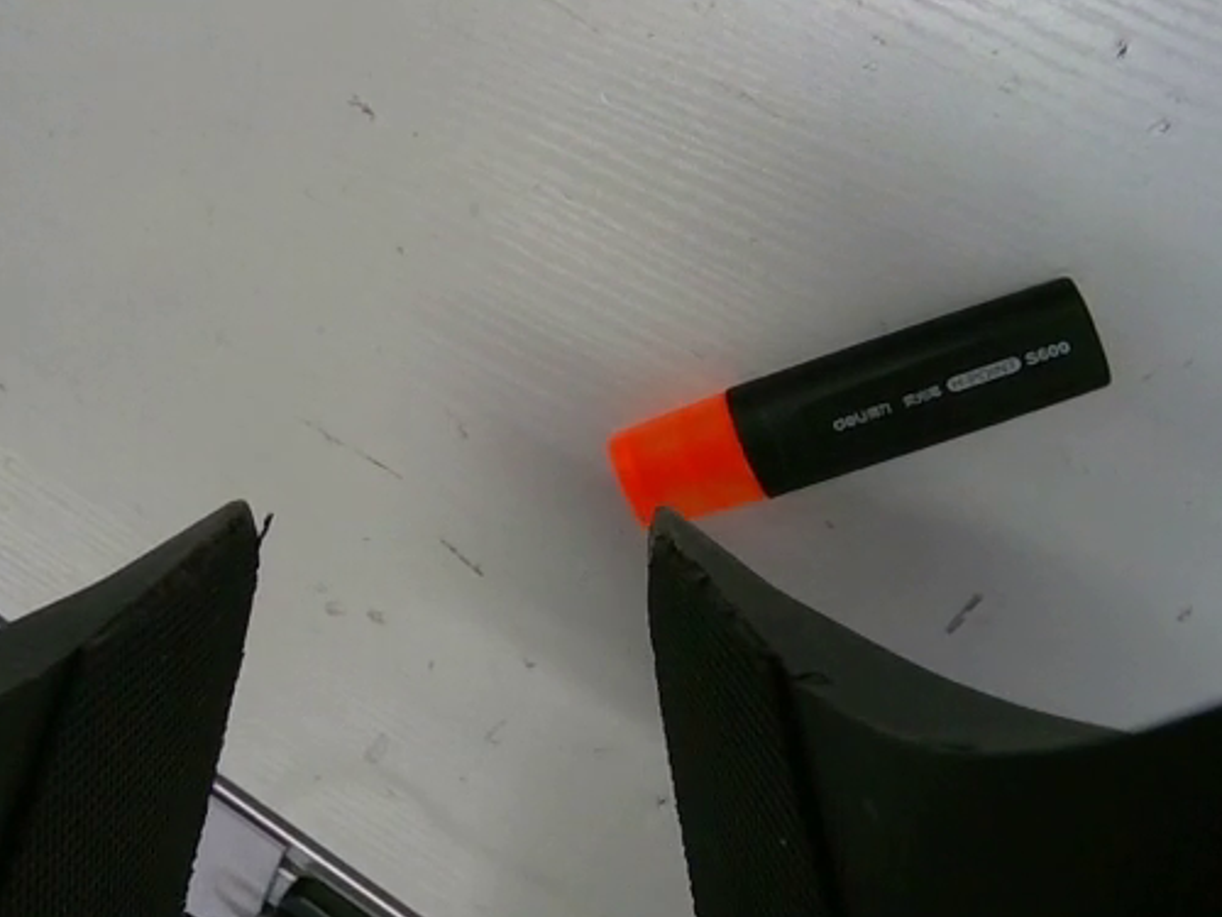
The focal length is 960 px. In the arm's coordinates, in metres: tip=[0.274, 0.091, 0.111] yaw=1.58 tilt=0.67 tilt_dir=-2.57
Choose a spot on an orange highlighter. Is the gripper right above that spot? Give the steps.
Orange highlighter: at (973, 368)
Going straight down, the gripper lands at: (624, 363)
Offset right in the picture ≈ 0.077 m
Offset up in the picture ≈ 0.011 m
Picture right, in the arm's axes = (cos(yaw), sin(yaw)) = (cos(1.58), sin(1.58)) = (-0.009, 1.000)
Picture up, in the arm's axes = (-sin(yaw), cos(yaw)) = (-1.000, -0.009)
Move = offset right × picture right + offset up × picture up = 0.077 × (-0.009, 1.000) + 0.011 × (-1.000, -0.009) = (-0.012, 0.077) m
New position = tip + move = (0.274, 0.091) + (-0.012, 0.077) = (0.262, 0.168) m
Length of the move = √((-0.012)² + 0.077²) = 0.078 m
Lined up (within 0.02 m)? 0.078 ≥ 0.02, so no
